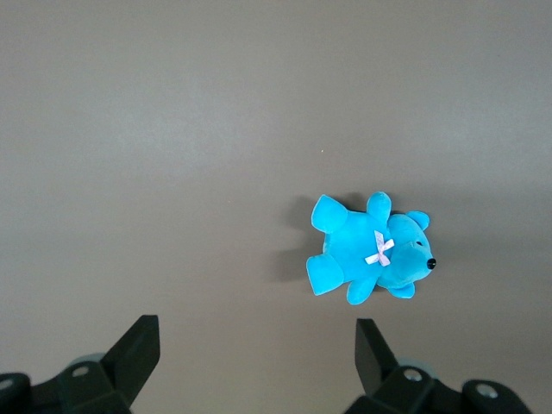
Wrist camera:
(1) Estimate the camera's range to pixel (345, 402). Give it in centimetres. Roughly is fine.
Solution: 63 centimetres
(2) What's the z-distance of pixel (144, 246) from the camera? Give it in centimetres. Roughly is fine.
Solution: 57 centimetres
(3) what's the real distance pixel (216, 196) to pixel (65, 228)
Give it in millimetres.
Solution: 268 millimetres
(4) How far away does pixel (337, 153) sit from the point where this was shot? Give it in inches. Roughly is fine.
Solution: 21 inches
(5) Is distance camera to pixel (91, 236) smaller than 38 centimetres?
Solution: no
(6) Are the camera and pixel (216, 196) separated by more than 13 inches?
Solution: yes
